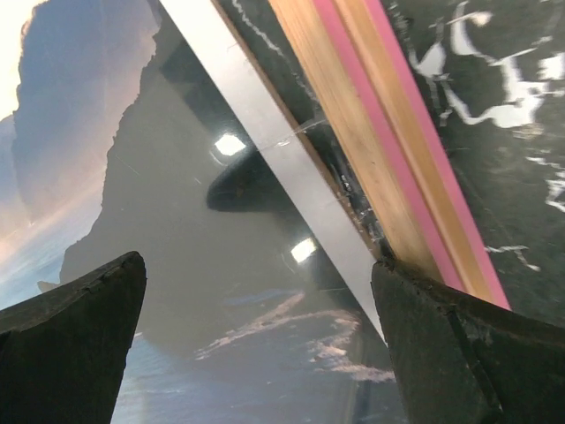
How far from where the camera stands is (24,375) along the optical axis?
0.072 m

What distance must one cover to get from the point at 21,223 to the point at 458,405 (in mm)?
221

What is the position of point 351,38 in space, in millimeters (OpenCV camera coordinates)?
(21, -52, 116)

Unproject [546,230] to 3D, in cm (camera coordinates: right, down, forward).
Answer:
(9.2, 0.6, 13.6)

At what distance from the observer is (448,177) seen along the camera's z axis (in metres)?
0.132

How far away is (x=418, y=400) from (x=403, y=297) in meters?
0.029

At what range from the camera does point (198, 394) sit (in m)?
0.224

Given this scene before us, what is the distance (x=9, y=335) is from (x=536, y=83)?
152mm

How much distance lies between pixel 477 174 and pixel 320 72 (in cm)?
6.5

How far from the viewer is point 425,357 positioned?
10.3cm

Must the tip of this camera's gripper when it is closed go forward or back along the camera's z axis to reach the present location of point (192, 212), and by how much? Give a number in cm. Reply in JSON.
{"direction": "forward", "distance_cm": 2.1}

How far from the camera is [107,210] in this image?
0.183m

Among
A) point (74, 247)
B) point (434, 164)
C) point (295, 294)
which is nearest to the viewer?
point (434, 164)

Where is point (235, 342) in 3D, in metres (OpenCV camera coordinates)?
(-0.025, 0.068, 0.197)

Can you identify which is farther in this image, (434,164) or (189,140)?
(189,140)

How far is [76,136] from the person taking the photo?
0.169m

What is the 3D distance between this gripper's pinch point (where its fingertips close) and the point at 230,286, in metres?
0.040

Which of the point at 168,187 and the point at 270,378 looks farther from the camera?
the point at 270,378

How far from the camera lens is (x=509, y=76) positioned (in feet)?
0.396

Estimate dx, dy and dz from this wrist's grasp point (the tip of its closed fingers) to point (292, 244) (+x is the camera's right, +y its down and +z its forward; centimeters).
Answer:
(1.4, -0.5, 1.5)

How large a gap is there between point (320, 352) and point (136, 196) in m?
0.115

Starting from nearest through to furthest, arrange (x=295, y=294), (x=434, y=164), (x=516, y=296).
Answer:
(x=434, y=164) → (x=516, y=296) → (x=295, y=294)

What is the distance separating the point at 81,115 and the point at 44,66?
0.025m

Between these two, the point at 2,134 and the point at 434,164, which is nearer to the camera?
the point at 434,164

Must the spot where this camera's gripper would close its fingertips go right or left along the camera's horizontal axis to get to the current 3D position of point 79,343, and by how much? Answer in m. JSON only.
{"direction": "left", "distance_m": 0.041}

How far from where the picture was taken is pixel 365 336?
6.87 inches

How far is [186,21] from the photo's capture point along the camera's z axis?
0.136 metres
